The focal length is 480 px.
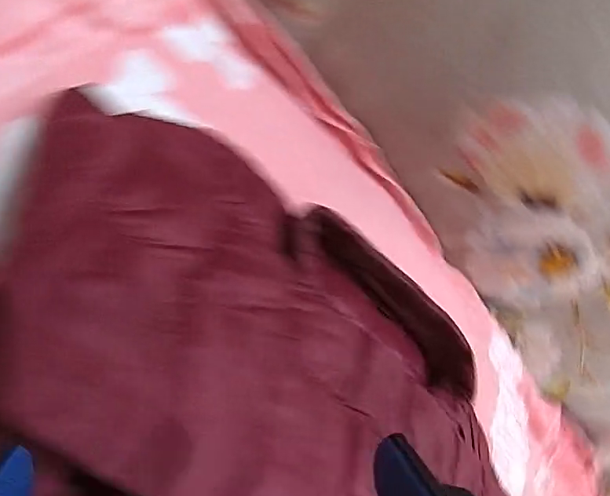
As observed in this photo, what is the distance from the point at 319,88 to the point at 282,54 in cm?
5.6

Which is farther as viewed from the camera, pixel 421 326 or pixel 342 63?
pixel 342 63

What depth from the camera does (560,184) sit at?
1.695 ft

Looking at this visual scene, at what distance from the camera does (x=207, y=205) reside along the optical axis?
278mm

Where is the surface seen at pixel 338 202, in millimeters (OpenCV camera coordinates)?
(35, -47, 498)

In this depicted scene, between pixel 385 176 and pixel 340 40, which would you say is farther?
pixel 385 176

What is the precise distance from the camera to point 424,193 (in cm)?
58.8

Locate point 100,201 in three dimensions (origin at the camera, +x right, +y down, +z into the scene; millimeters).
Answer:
(-96, -24, 216)

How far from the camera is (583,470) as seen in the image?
2.832 ft

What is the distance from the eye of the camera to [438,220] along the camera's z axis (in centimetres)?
61.3

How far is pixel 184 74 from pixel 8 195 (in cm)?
22.4

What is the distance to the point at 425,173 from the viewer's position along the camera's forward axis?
56.3 cm

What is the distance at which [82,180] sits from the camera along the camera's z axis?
214mm

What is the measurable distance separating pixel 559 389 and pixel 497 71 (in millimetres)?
629

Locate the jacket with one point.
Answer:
[202,362]

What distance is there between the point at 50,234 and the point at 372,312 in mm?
276

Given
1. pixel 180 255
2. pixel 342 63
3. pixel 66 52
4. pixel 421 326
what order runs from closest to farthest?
1. pixel 180 255
2. pixel 66 52
3. pixel 421 326
4. pixel 342 63

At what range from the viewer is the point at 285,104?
51.0 cm
